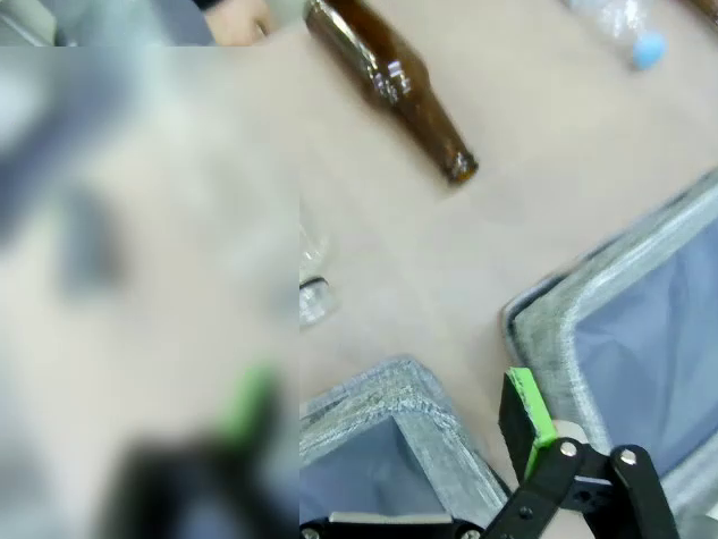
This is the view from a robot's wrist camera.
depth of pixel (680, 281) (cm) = 24.9
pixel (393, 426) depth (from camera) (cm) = 26.8
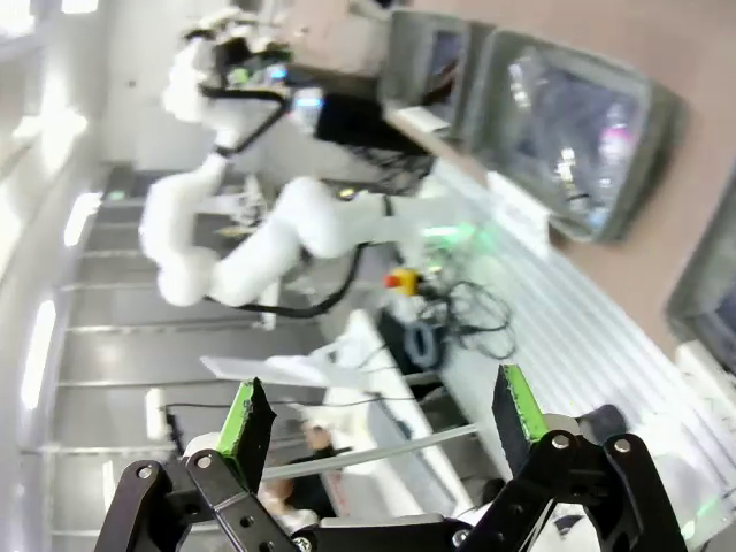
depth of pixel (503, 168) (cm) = 63.1
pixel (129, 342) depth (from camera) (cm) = 331.1
